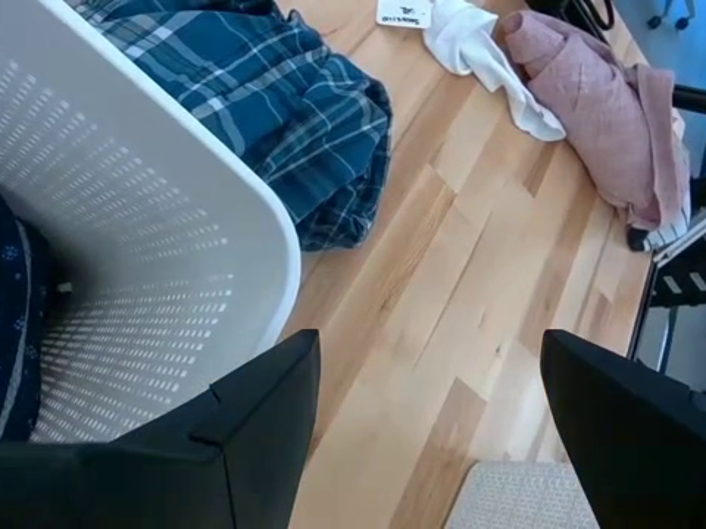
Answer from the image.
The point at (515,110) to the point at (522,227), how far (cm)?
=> 12.9
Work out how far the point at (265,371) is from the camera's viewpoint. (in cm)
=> 8.1
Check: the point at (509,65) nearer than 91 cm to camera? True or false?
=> True
